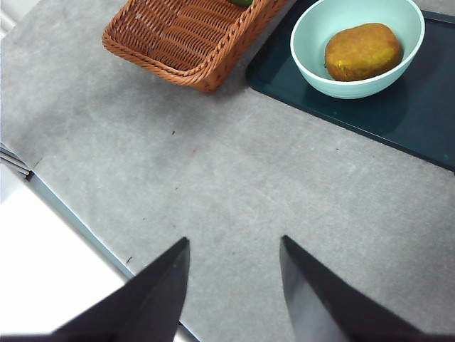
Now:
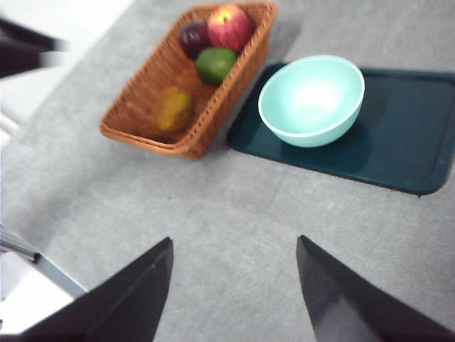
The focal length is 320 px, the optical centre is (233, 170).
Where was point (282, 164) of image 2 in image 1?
[304, 113]
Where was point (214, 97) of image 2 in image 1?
[239, 20]
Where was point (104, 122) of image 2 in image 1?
[108, 33]
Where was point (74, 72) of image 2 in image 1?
out of view
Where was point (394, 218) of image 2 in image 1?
[422, 193]
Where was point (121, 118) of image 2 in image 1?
[127, 31]
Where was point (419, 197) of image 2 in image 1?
[454, 174]
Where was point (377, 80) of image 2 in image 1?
[435, 27]
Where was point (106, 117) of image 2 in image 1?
[111, 28]
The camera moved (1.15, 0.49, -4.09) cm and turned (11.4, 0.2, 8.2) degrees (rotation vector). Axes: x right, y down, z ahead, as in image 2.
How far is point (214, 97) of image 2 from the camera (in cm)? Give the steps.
In image 1: (239, 20)
Lens distortion: small
Without the rotation = (239, 20) rotated by (-11.4, -0.2, -8.2) degrees = (222, 92)
Shift in x = 222 - 214 = 8 px, too small to triangulate
Depth by eye: about 42.3 cm
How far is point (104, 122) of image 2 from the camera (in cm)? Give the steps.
In image 1: (108, 33)
Lens distortion: small
Without the rotation = (108, 33) rotated by (-11.4, -0.2, -8.2) degrees = (101, 121)
Shift in x = 101 - 104 = -3 px, too small to triangulate
Depth by eye: about 48.9 cm
